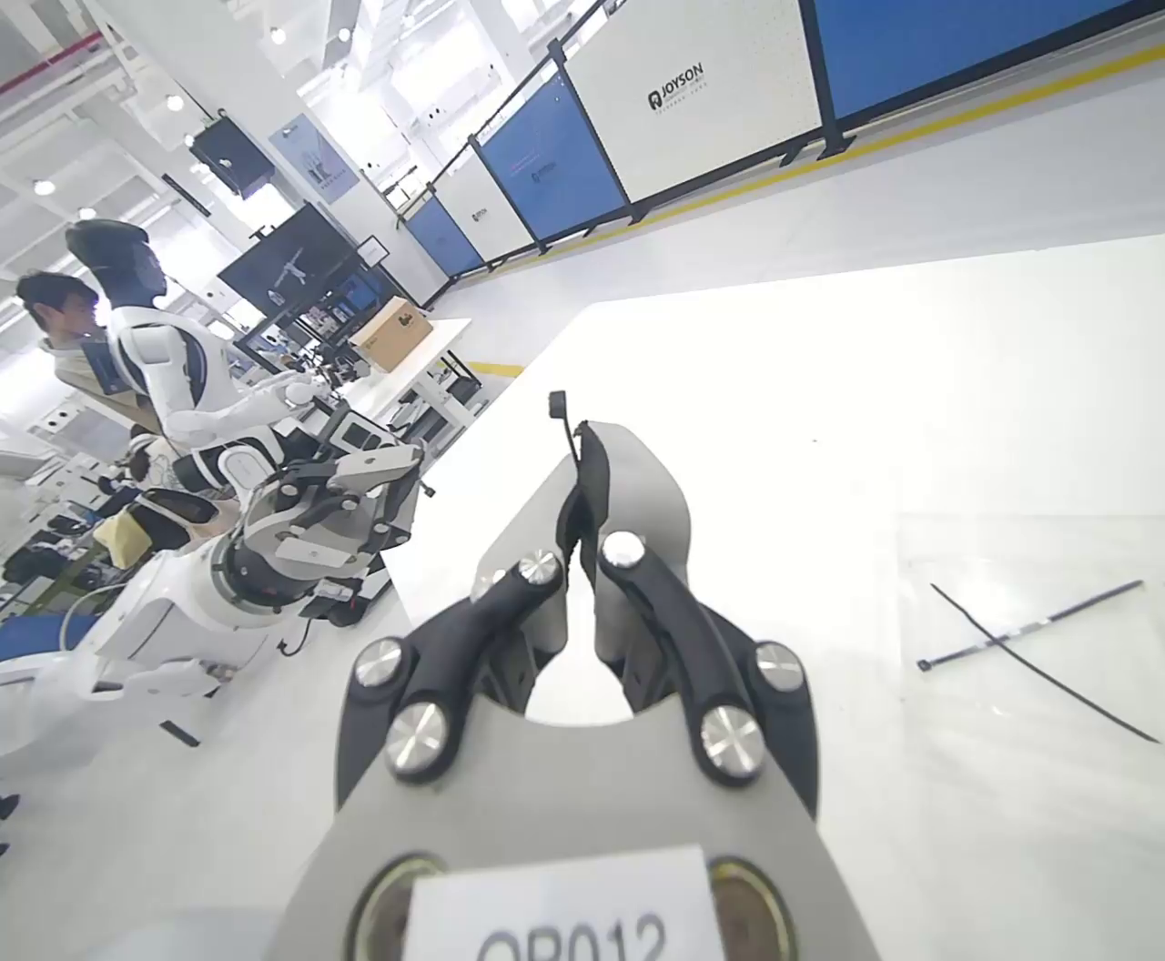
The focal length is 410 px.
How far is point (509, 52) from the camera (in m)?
3.70
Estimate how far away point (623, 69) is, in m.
2.01
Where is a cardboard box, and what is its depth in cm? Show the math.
Pixel: (398, 325)
Edge pixels: (367, 357), (417, 308)
Span in pixels = sqrt((417 - 367)**2 + (357 - 308)**2) = 70 px
True span ~ 27.2 cm
Depth = focal length * true span / span in pixels = 410 * 27.2 / 70 = 159.3 cm
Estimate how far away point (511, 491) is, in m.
0.53
